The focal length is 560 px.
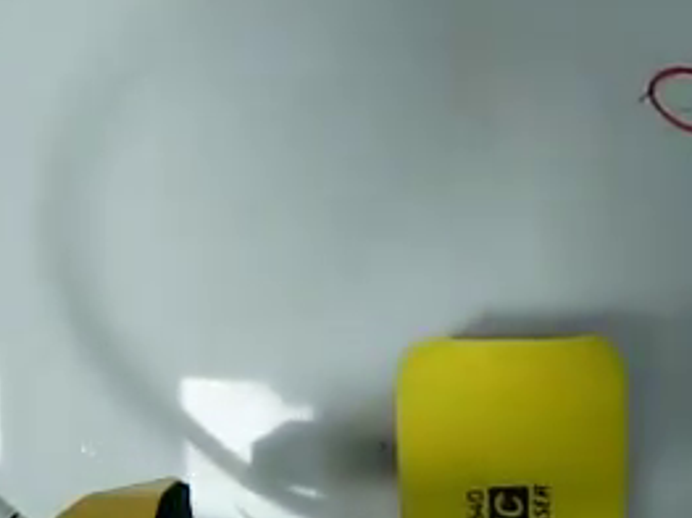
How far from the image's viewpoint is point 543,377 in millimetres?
109

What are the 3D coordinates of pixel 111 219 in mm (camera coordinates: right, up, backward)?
(-78, 12, -171)

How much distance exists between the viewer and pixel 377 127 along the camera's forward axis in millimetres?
153

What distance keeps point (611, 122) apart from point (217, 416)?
0.455ft

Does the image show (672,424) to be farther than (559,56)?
No

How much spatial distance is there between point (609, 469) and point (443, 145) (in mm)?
93

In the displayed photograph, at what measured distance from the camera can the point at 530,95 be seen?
0.470ft

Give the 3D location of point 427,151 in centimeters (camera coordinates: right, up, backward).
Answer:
(2.2, 2.9, -14.8)

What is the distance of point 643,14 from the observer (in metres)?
0.139

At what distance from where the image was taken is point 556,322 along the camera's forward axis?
13.3 cm

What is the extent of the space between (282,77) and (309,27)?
18 millimetres

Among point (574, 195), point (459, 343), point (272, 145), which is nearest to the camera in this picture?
point (459, 343)

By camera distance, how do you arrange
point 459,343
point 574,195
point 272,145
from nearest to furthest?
point 459,343 < point 574,195 < point 272,145

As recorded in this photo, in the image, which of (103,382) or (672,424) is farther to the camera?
(103,382)

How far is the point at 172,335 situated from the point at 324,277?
51 millimetres

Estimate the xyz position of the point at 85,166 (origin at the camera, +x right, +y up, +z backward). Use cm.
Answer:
(-9.3, 3.0, -17.8)

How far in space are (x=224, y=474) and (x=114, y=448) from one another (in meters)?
0.041

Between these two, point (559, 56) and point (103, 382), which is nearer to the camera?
point (559, 56)

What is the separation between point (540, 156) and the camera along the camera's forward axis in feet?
0.460

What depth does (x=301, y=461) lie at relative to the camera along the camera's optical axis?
14.5 cm

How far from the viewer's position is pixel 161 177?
168mm

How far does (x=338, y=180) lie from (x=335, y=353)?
4.7cm

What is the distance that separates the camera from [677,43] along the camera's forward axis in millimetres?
135
